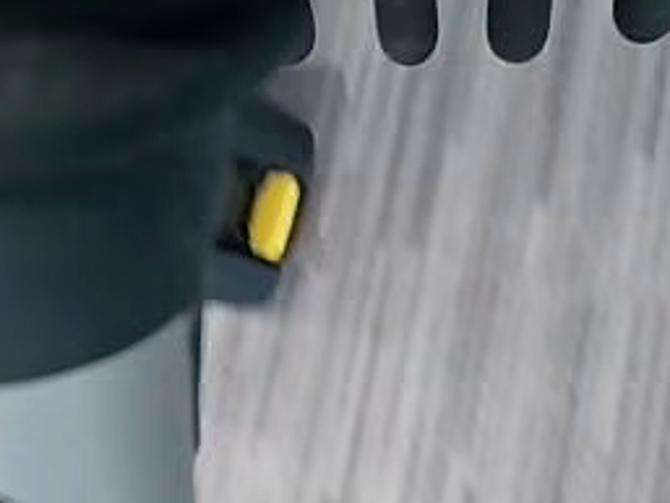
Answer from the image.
Point [452, 168] lies at roughly 91.1 centimeters from the camera.
The camera depth at point [371, 345] is 94.7 centimeters.
The distance from the camera to point [61, 301] is 7.0 centimeters.
In camera coordinates, point [183, 207] has a depth of 7.0 centimeters.
Relative to the camera, point [658, 473] sits at a depth of 67.7 centimeters.
Straight-line distance, point [183, 207] to point [658, 473]: 69.3 centimeters.
The camera sees point [290, 3] at a depth of 6.4 centimeters.
In this image, the depth of point [63, 373] is roughly 7.3 centimeters.
